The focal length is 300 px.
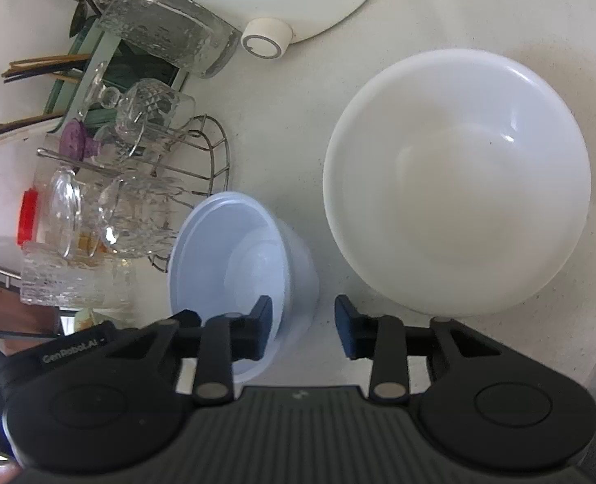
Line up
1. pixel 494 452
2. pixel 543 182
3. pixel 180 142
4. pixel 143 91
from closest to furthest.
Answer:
pixel 494 452
pixel 543 182
pixel 143 91
pixel 180 142

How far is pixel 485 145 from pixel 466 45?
7.9 cm

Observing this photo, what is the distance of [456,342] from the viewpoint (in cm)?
7.8

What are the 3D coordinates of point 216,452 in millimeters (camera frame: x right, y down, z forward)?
(-13, 35, 39)

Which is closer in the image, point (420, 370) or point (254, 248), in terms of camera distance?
point (420, 370)

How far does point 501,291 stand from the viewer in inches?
3.61

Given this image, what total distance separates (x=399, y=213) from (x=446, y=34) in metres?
0.134

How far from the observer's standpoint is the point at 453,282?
120mm

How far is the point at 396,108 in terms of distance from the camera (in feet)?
0.441

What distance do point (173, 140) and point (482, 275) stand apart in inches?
12.01

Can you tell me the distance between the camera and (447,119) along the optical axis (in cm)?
13.5

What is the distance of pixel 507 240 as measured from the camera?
0.400 ft

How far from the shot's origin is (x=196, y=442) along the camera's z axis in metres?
0.041

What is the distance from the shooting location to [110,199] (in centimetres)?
17.7

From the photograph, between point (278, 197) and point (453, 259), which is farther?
point (278, 197)

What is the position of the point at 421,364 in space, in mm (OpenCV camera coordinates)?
(62, 63, 135)

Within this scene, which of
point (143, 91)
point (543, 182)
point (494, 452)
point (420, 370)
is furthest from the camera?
point (143, 91)

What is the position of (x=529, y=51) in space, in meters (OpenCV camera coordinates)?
(0.144, -0.117, 0.116)

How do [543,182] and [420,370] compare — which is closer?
[543,182]

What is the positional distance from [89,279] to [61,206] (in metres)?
0.195

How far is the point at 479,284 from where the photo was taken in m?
0.107

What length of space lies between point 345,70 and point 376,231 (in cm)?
13.5

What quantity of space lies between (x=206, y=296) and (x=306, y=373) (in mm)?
94
